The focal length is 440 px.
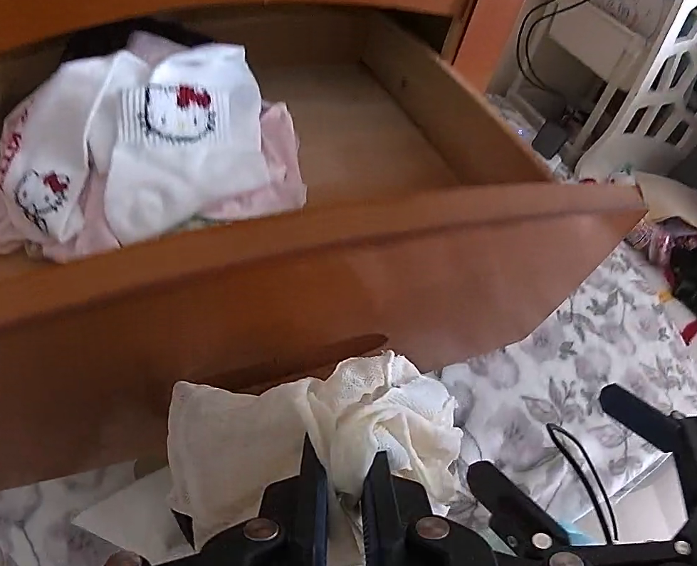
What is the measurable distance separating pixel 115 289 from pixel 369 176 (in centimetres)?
23.1

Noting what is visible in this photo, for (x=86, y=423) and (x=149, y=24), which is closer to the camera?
(x=86, y=423)

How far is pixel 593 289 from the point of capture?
0.55m

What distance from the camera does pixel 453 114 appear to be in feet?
1.03

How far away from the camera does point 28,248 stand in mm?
206

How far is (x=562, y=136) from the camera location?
2.031ft

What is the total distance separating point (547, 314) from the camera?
0.909 ft

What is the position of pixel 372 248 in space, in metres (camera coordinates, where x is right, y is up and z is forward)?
(0.008, 0.011, 0.139)

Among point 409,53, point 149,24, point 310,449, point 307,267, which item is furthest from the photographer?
point 409,53

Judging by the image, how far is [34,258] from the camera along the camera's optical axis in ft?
0.68

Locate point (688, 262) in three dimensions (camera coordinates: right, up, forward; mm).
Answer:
(619, 58, 619)

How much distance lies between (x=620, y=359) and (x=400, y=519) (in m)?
0.54

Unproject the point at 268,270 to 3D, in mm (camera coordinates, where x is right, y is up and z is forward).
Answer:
(-24, 4, 127)

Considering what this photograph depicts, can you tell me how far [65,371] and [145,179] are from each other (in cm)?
12.1

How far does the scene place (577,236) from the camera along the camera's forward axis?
192 mm

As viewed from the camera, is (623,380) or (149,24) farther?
(623,380)

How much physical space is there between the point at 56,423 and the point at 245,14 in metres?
0.35

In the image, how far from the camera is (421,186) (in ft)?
1.04

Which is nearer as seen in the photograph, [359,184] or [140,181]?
[140,181]

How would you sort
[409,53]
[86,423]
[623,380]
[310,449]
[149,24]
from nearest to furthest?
1. [310,449]
2. [86,423]
3. [149,24]
4. [409,53]
5. [623,380]

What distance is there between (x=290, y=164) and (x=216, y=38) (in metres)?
0.17

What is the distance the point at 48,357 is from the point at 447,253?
14.2 centimetres

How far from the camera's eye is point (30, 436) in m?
0.14
